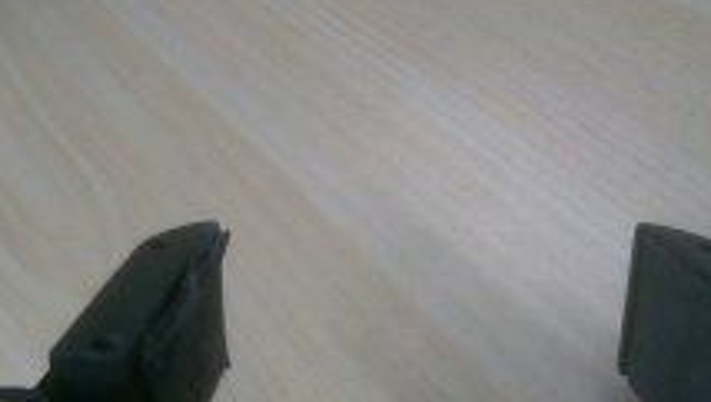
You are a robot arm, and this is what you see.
Please determine how far apart point [626, 357] and point [347, 207] are. (Unit: inches)
2.5 inches
Quick sanity check: point [240, 127] more than 3.4 inches out from the camera?
yes
How far into the scene is point [204, 147], counting from the camera? (Unit: inches)
6.9 inches
